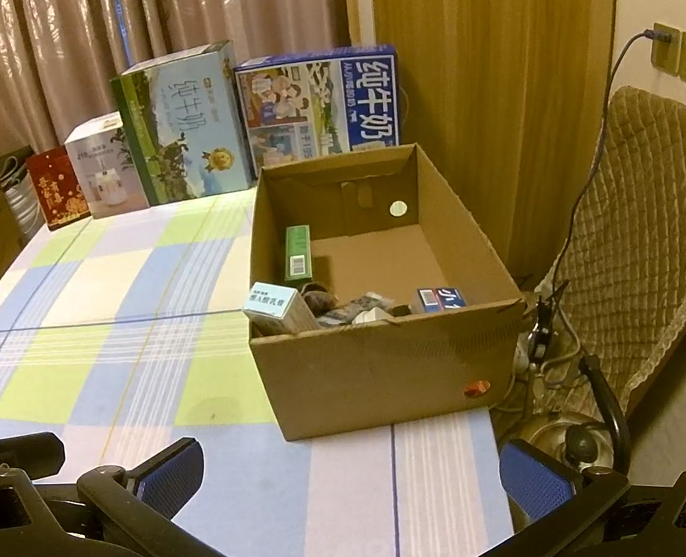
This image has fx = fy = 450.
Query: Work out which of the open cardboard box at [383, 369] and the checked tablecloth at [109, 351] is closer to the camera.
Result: the open cardboard box
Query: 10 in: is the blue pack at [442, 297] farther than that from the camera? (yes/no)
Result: yes
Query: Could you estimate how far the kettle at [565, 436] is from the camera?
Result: 0.487 m
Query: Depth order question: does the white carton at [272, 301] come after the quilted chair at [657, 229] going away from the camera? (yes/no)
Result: no
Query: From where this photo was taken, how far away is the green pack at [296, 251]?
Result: 0.544 m
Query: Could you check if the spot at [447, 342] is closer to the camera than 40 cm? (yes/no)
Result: yes
